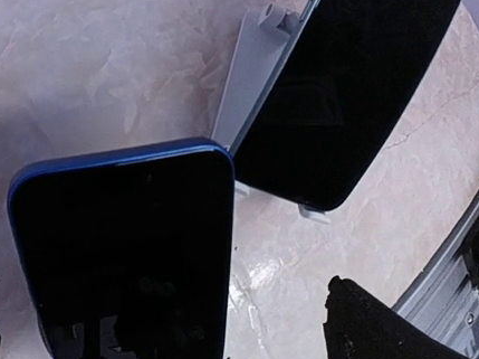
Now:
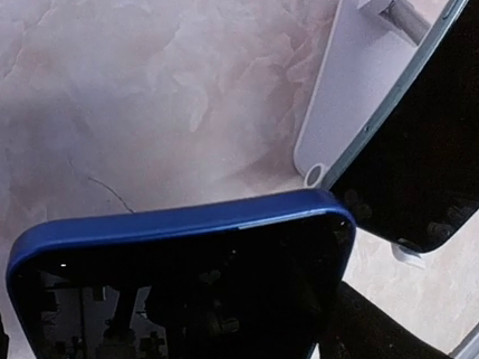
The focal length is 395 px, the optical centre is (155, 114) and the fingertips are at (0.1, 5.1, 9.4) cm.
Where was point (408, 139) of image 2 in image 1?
[287, 114]
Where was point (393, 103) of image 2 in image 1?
[270, 88]
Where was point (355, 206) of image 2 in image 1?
[256, 172]
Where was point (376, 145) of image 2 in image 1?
[263, 121]
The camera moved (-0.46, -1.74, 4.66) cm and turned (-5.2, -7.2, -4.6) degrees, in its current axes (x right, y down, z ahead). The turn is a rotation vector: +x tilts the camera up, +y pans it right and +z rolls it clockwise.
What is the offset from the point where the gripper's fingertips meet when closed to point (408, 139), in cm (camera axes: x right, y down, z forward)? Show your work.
Same point in image 1: (287, 114)
Lens distortion: too large to triangulate
Depth ≈ 11.2 cm
Right of the camera ≈ 8.4 cm
Down from the camera ≈ 0.8 cm
Offset = (right, down, depth) − fingertips = (8.4, 0.8, 11.2) − (0.1, 5.1, 9.4) = (8.3, -4.3, 1.8) cm
Is that point where the fingertips would close? no
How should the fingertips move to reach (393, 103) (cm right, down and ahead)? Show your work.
Same point in image 1: (270, 88)
Lens distortion: too large to triangulate
Depth ≈ 10.9 cm
Right of the camera ≈ 7.5 cm
Down from the camera ≈ -0.4 cm
Offset = (right, down, depth) − fingertips = (7.5, -0.4, 10.9) − (0.1, 5.1, 9.4) = (7.4, -5.5, 1.5) cm
Is that point where the fingertips would close? no
